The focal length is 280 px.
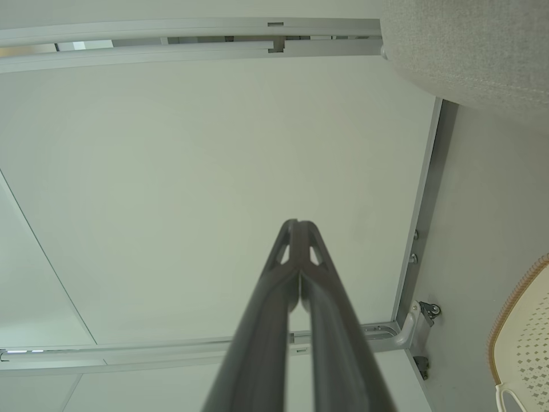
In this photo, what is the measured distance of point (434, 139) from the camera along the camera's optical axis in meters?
0.803

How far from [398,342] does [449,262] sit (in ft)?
1.125

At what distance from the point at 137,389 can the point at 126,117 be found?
0.839 m

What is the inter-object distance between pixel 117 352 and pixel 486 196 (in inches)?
50.35

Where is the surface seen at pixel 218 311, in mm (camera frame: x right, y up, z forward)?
(-200, -381, 1029)

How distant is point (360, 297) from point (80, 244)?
0.944 m

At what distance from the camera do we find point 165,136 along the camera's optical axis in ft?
2.416

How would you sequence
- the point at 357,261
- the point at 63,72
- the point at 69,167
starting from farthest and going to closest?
the point at 357,261 → the point at 69,167 → the point at 63,72

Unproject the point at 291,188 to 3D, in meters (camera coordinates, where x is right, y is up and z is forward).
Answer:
(0.050, 0.049, 0.811)

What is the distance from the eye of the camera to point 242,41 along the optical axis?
64.2cm

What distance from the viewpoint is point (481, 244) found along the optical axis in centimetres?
66.5

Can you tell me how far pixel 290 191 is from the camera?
0.816 meters

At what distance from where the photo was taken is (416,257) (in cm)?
99.5

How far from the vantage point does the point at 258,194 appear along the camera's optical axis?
819 millimetres

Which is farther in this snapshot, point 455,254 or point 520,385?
point 455,254

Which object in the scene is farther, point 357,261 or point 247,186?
point 357,261

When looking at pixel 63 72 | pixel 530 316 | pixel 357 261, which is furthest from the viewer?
pixel 357 261

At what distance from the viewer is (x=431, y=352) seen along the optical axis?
930 mm

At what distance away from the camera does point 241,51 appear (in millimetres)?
648

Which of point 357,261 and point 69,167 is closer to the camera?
point 69,167

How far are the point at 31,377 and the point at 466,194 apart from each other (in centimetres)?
152.3

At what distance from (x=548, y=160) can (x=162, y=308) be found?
1142 millimetres

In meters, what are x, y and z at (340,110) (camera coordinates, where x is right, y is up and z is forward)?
(0.169, 0.243, 0.710)
